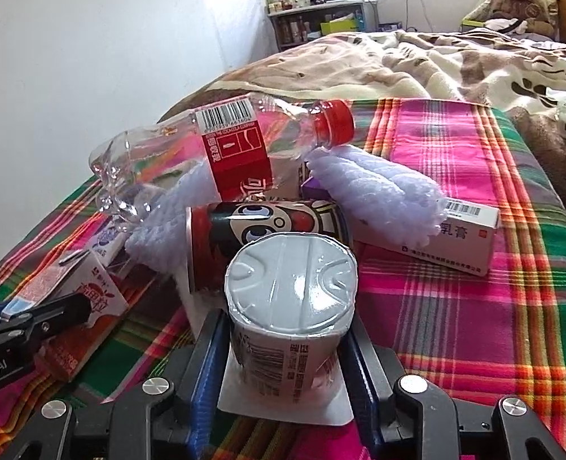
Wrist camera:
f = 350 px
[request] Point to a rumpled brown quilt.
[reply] column 485, row 69
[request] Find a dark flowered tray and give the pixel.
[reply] No dark flowered tray in this image.
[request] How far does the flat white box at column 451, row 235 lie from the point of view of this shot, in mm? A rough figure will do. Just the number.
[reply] 183
